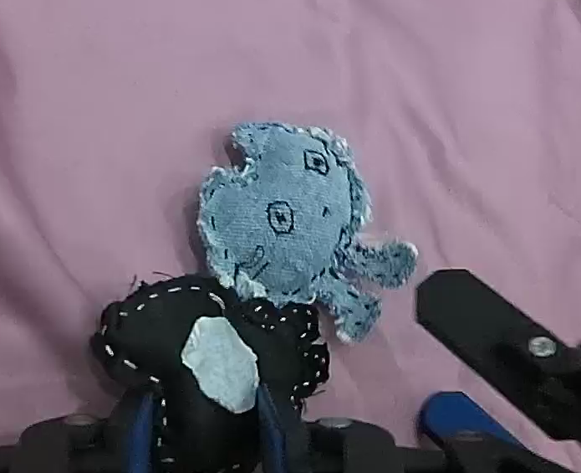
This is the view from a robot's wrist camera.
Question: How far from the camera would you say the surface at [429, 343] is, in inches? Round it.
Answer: Approx. 8 inches

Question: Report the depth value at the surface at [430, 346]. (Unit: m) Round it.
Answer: Approx. 0.20 metres

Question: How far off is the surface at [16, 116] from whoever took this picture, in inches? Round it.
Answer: Approx. 6 inches

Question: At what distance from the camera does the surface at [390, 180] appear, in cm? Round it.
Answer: Approx. 21 centimetres

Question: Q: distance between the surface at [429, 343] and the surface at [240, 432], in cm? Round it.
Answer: Approx. 9 centimetres

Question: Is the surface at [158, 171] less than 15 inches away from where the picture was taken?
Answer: Yes

